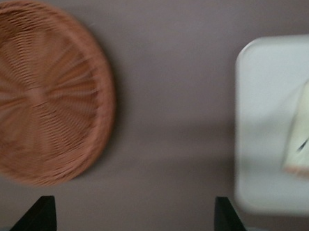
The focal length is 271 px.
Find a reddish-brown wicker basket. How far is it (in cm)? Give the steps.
Location: (30, 92)
Edges: (21, 0), (43, 184)
Apparent size = √((43 - 21)² + (184 - 0)²) = 185 px
Physical size ≈ 29.1 cm
Depth = focal length × physical size / apparent size = 271 × 29.1 / 185 = 42.6 cm
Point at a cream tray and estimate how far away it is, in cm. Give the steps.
Location: (267, 82)
Edges: (306, 35), (306, 215)
Apparent size = 215 - 35 = 180 px
Physical size ≈ 27.3 cm
Depth = focal length × physical size / apparent size = 271 × 27.3 / 180 = 41.1 cm
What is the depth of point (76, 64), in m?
0.442
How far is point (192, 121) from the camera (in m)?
0.430
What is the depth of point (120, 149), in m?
0.461
